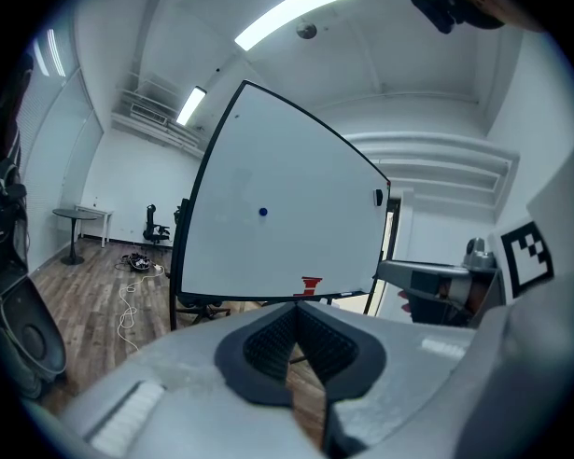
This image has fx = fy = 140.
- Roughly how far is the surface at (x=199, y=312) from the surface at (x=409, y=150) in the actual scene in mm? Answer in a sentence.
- From the surface at (x=199, y=312) to the surface at (x=409, y=150) it is 2574 millimeters.
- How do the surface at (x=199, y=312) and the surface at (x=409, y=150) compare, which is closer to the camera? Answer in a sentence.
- Out of the surface at (x=199, y=312) and the surface at (x=409, y=150), closest to the camera is the surface at (x=409, y=150).
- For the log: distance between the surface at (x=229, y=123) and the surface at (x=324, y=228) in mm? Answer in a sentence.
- The actual distance between the surface at (x=229, y=123) and the surface at (x=324, y=228) is close to 616 millimeters.
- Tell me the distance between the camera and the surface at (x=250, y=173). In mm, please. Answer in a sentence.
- In camera coordinates, the surface at (x=250, y=173) has a depth of 499 millimeters.
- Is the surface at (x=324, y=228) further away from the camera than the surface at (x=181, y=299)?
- No
